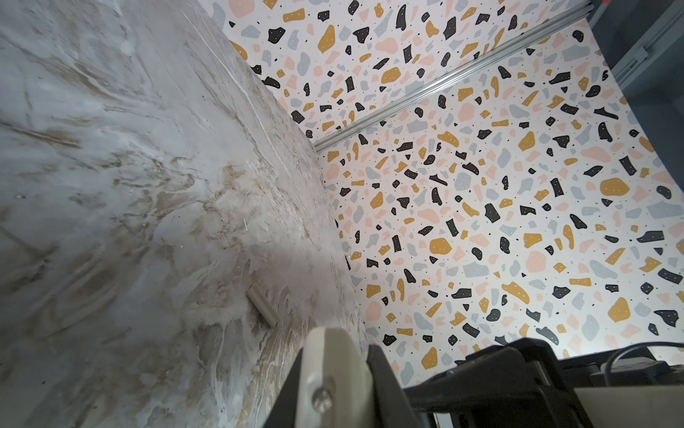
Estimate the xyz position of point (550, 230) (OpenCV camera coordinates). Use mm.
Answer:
(632, 16, 711)

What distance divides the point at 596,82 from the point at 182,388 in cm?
117.7

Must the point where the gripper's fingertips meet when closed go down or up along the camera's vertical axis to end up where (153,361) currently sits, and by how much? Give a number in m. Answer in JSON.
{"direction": "down", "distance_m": 0.043}

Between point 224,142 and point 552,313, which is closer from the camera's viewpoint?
point 224,142

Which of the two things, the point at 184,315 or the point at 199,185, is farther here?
the point at 199,185

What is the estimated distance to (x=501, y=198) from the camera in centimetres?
75.7

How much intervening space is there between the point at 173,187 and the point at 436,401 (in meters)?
0.28

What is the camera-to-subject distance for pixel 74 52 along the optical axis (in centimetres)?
19.7

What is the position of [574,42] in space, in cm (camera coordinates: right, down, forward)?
(74.2, -53.3, 75.3)

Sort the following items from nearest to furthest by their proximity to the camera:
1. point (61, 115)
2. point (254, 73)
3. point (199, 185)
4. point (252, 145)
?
1. point (61, 115)
2. point (199, 185)
3. point (252, 145)
4. point (254, 73)

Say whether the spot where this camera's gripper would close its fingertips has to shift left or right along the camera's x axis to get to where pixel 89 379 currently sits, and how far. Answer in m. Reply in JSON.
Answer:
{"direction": "left", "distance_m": 0.147}

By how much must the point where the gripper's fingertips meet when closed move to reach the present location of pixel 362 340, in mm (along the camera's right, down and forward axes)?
(71, 251, 576)

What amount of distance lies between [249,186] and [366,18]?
0.51 m

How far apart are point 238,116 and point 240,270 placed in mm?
267

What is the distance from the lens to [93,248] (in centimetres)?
16.5

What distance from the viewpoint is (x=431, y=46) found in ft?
2.32

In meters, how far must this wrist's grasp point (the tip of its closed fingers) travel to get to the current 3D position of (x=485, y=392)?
0.08

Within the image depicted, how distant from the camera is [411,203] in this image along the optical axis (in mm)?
826

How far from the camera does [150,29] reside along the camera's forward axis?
28.9 cm

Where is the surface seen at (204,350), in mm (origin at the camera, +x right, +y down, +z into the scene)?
(-121, 106, 217)

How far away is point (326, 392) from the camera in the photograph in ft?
0.20

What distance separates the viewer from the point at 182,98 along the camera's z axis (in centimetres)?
30.2

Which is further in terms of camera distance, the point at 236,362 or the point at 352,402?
the point at 236,362

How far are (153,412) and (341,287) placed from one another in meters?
0.51

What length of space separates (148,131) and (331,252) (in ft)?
1.61

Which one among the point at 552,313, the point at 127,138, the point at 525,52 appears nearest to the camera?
the point at 127,138

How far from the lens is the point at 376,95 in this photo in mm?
814
